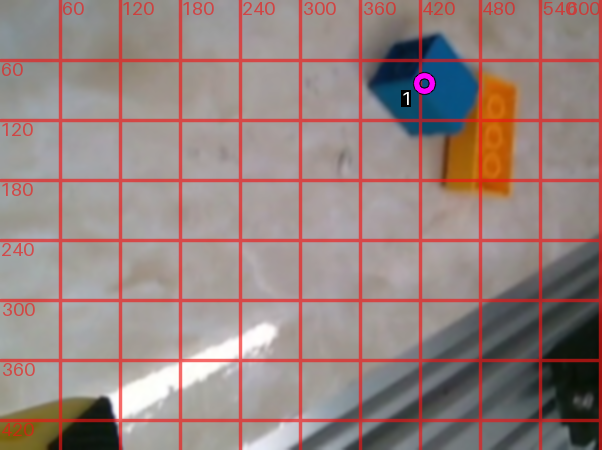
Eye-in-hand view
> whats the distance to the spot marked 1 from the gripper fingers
236 millimeters
